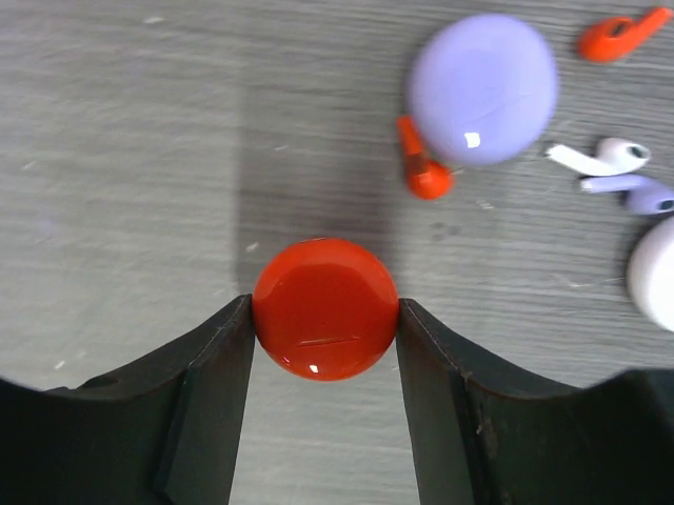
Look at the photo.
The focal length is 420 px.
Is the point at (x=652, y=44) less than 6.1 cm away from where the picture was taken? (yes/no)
No
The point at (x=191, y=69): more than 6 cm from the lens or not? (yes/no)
Yes
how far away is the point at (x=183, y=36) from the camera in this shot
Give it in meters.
About 0.151 m
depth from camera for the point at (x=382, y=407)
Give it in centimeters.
About 18.5 cm
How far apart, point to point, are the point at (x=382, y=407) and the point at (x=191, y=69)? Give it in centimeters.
About 16.0 cm
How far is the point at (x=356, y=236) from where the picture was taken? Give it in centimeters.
About 16.7 cm
